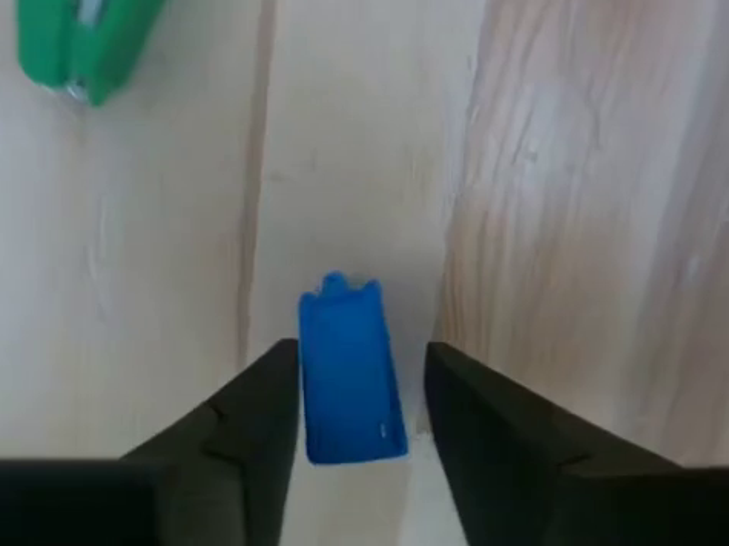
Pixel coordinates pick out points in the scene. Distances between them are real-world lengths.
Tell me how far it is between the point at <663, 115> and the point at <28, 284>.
15.0 cm.

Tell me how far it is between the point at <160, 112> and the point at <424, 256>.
6.8 cm.

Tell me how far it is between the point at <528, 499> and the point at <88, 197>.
11.1 cm.

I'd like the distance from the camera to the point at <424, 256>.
11.4 cm.

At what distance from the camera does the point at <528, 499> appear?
6.7 cm.

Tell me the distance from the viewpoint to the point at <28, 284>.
11.9 cm.

